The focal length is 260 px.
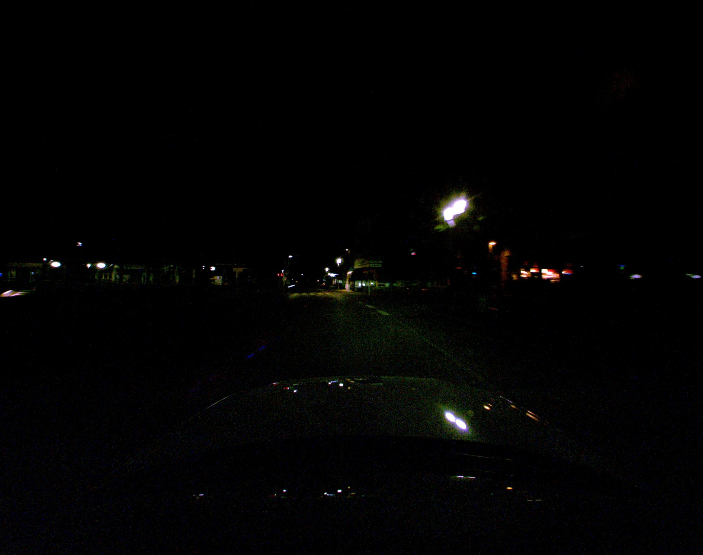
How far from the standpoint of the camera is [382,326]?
318 inches

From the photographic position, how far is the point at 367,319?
380 inches

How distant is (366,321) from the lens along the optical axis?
9077 mm

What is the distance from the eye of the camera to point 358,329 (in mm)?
7646

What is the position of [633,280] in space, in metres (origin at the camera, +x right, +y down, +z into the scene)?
(10.26, 0.16, 9.74)

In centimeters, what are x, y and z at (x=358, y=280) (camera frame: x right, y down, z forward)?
(31, 61, 3903)

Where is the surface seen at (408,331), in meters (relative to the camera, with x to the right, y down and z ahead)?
(1.42, 1.51, 7.17)

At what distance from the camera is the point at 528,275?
3651 centimetres

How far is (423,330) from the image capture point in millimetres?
7411

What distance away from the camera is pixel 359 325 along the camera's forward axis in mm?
8342

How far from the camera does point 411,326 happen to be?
7.86 meters

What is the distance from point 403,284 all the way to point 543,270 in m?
19.6

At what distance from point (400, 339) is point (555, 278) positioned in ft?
136

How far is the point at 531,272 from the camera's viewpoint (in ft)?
116
